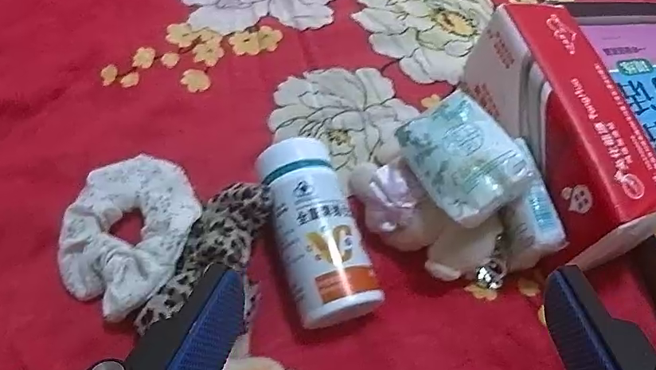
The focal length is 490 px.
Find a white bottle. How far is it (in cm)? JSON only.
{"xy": [334, 287], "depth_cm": 25.0}
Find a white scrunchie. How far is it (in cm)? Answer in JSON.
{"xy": [95, 262], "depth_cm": 23.8}
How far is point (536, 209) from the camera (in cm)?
28.4
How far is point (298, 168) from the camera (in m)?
0.284
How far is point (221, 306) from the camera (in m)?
0.100
